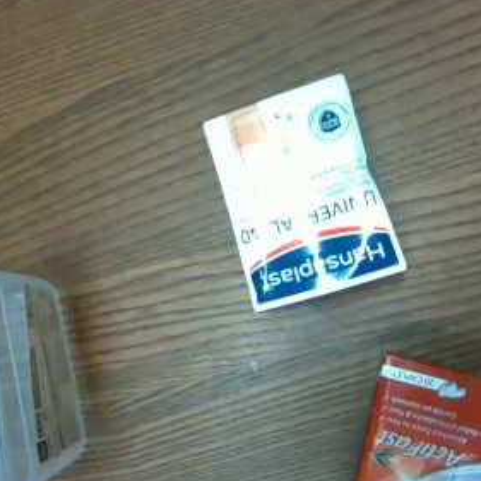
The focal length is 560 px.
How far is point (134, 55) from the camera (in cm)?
35.7
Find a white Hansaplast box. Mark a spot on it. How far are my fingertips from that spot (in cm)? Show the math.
Where the fingertips would meet: pixel (233, 434), depth ≈ 9.5 cm
White Hansaplast box: pixel (305, 199), depth ≈ 28.5 cm
Ahead = object depth - fingertip depth = 28.5 - 9.5 = 19.0 cm
Right of the fingertips ≈ 3.6 cm
Down from the fingertips ≈ -5.1 cm
Total distance = √(ahead² + right² + down²) = √(19.0² + 3.6² + (-5.1)²) = 20.0 cm
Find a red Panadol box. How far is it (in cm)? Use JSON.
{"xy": [445, 456], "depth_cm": 26.1}
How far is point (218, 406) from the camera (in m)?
0.317
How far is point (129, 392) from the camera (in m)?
0.328
